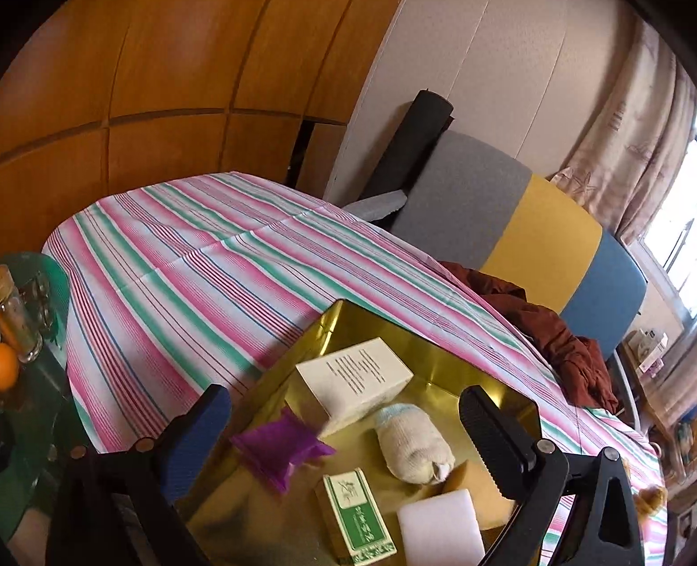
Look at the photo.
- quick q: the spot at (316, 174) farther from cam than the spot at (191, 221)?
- Yep.
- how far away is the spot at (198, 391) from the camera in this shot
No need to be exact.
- About 200 mm.
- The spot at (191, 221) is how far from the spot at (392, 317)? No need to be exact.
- About 369 mm.
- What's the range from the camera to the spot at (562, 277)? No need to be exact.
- About 796 mm.
